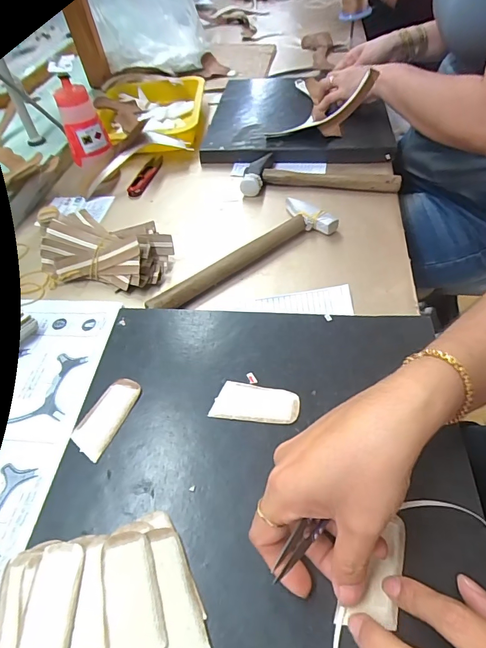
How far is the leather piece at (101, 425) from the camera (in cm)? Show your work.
Edges: (130, 379), (80, 452)
Physical size across the view ≈ 7.3 cm
Size in the image = √((130 − 80)² + (452 − 379)²) = 88 px
Focal length ≈ 390 px
Depth = focal length × physical size ÷ size in the image = 390 × 7.3 ÷ 88 = 32.4 cm
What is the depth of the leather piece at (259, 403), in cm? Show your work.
Edges: (214, 399), (299, 409)
Physical size across the view ≈ 7.0 cm
Size in the image = √((299 − 214)² + (409 − 399)²) = 86 px
Depth = focal length × physical size ÷ size in the image = 390 × 7.0 ÷ 86 = 31.7 cm
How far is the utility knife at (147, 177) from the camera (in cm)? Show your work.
Edges: (160, 156), (130, 197)
Physical size across the view ≈ 8.2 cm
Size in the image = √((160 − 130)² + (197 − 156)²) = 51 px
Depth = focal length × physical size ÷ size in the image = 390 × 8.2 ÷ 51 = 62.7 cm
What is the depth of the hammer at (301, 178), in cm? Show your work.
Edges: (240, 182), (401, 177)
Physical size across the view ≈ 23.5 cm
Size in the image = √((401 − 240)² + (182 − 177)²) = 161 px
Depth = focal length × physical size ÷ size in the image = 390 × 23.5 ÷ 161 = 56.9 cm
